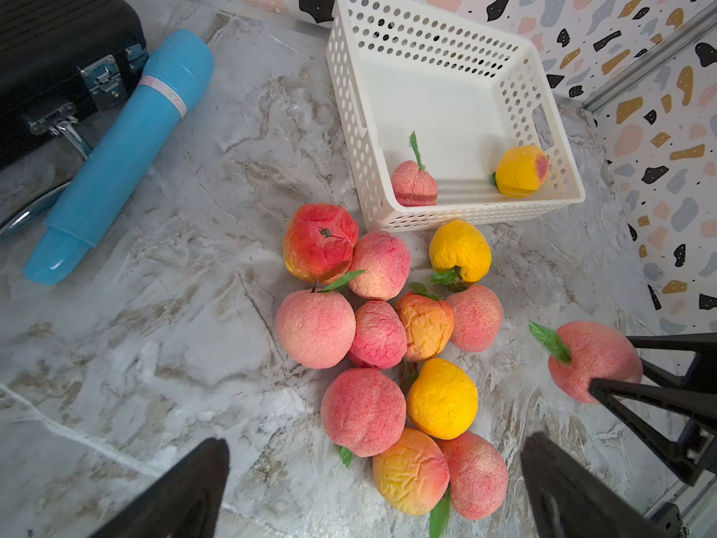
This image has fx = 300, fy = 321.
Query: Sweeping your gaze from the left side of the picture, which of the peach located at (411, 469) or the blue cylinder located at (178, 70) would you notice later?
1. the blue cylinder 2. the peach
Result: 2
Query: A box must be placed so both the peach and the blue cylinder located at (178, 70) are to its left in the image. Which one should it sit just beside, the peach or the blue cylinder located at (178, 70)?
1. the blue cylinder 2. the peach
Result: 2
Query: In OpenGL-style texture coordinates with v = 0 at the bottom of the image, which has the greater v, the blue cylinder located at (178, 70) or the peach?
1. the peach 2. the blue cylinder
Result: 2
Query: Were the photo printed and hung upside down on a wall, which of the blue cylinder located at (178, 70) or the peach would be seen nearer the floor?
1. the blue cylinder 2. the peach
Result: 1
